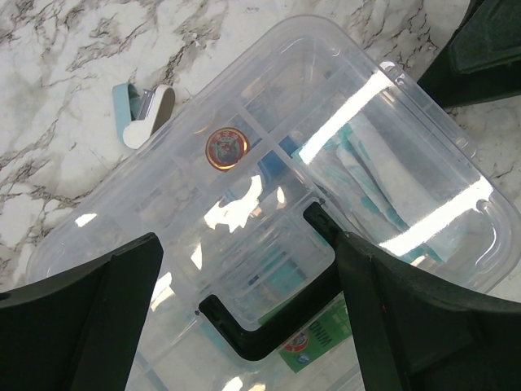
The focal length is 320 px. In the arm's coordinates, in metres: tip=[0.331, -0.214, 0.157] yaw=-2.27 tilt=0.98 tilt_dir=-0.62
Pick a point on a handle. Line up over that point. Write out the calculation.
Handle: at (254, 345)
Where the gripper would land: (273, 236)
Error right in the picture ≈ 0.001 m
Error up in the picture ≈ -0.051 m
Picture right, in the arm's axes = (cos(yaw), sin(yaw)) = (cos(-2.27), sin(-2.27)) = (-0.644, -0.765)
Picture up, in the arm's axes = (-sin(yaw), cos(yaw)) = (0.765, -0.644)
Move = error right * picture right + error up * picture up = 0.001 * (-0.644, -0.765) + (-0.051) * (0.765, -0.644) = (-0.040, 0.032) m
Goal = tip + move = (0.331, -0.214) + (-0.040, 0.032) = (0.291, -0.182) m
Length of the move = sqrt((-0.040)^2 + 0.032^2) = 0.051 m
Lined up to begin with (within 0.02 m)? 0.051 >= 0.02, so no
